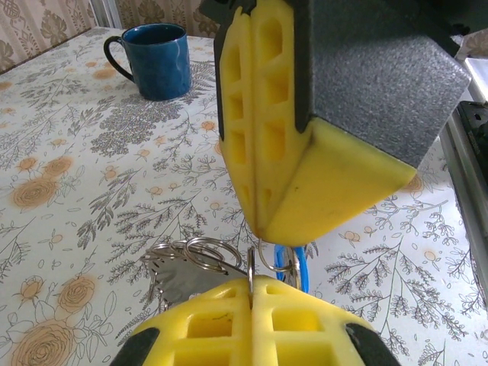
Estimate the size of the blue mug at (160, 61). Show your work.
Physical size ≈ 11.5 cm
Edge pixels: (115, 68), (189, 57)
Size in pixels = sqrt((189 - 115)^2 + (68 - 57)^2) = 75 px
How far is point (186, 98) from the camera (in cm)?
45.2
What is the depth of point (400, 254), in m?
0.260
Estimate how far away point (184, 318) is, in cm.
6.8
